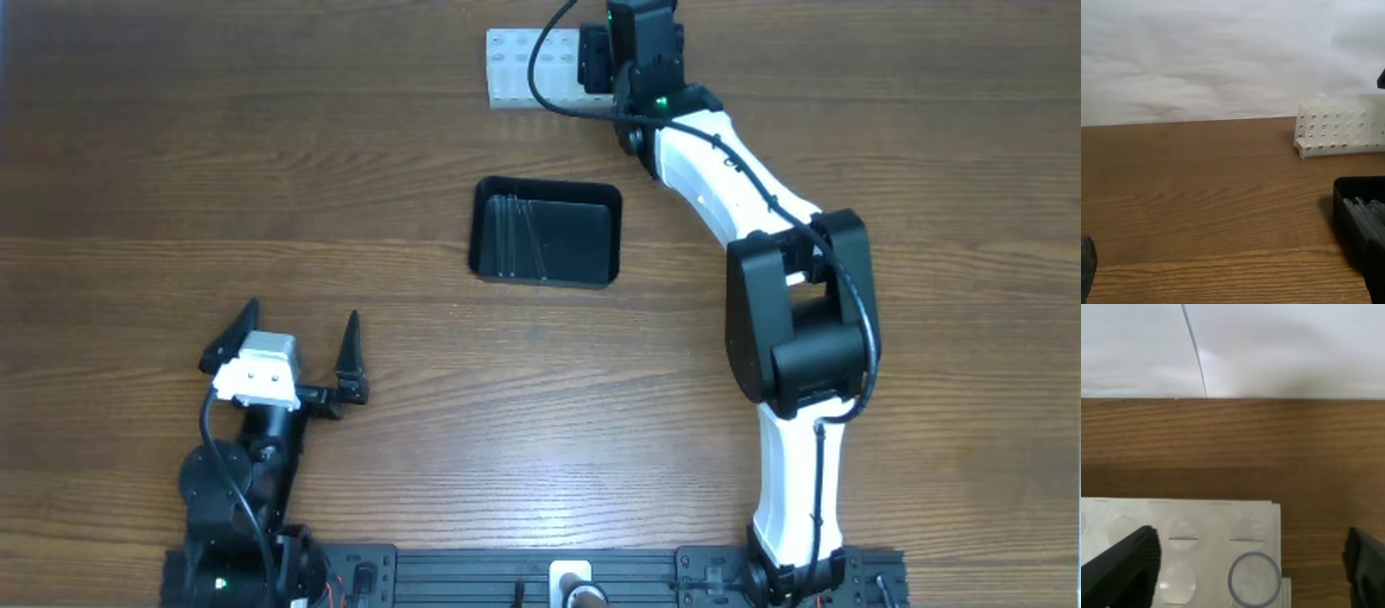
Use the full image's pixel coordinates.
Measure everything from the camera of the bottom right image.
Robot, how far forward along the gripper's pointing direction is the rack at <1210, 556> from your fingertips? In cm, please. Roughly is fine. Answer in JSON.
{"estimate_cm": 2}
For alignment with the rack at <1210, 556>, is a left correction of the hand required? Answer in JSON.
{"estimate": true}
